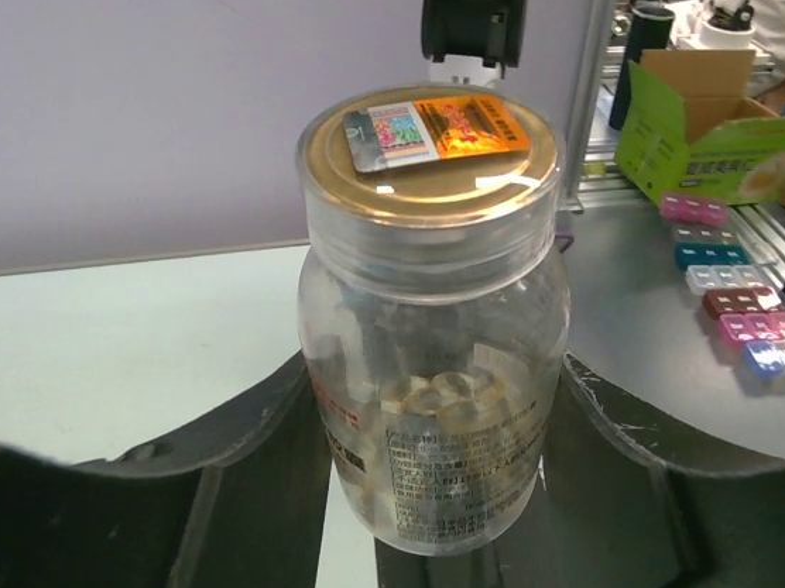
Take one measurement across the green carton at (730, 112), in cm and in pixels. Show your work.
True size ≈ 25.2 cm
Endpoints: (729, 203), (732, 51)
Size in pixels = √((732 - 729)² + (203 - 51)²) = 152 px
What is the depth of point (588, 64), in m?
0.75
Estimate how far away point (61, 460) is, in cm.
52.8
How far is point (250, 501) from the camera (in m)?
0.08
